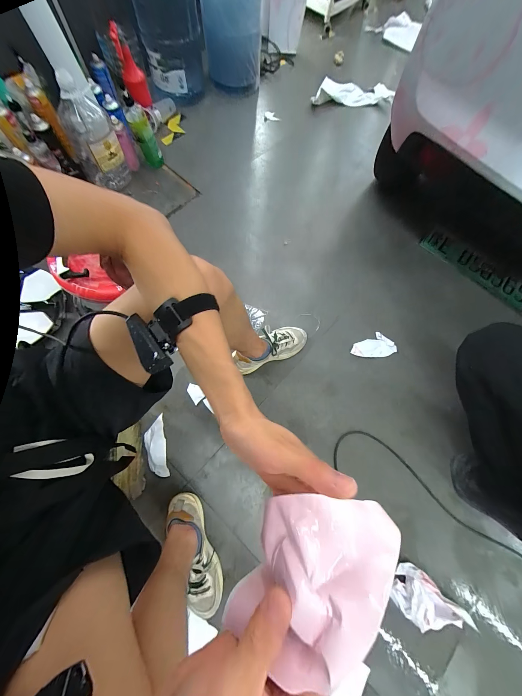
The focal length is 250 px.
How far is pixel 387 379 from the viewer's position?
850mm

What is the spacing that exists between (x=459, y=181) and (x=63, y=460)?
52.84 inches

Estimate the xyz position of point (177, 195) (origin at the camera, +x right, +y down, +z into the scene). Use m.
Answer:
(-0.384, -0.699, 1.124)

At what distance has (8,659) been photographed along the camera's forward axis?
0.951ft

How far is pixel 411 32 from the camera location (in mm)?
1722

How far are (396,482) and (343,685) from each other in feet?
1.619

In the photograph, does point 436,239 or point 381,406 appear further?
point 436,239

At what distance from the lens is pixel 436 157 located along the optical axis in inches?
32.03

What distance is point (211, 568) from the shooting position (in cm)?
61.4

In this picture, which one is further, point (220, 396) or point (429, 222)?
point (429, 222)

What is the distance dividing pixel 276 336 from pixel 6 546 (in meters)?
0.675

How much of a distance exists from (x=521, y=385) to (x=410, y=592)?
1.935 ft

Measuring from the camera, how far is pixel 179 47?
3.246 feet

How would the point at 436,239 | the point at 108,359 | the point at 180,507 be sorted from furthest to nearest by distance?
the point at 436,239, the point at 180,507, the point at 108,359

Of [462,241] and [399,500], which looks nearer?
[399,500]

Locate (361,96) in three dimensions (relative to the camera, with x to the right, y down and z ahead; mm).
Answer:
(550, -1377, 1344)

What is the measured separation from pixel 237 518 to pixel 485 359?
751 mm

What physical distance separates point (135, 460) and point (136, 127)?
1199 mm

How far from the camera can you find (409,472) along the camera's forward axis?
753 mm

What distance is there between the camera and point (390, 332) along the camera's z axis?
0.892 metres

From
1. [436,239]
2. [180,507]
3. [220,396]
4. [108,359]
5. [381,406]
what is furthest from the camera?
[436,239]

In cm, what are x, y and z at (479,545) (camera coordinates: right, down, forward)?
(63.2, 57.2, 71.2)

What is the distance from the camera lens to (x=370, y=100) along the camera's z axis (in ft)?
4.462
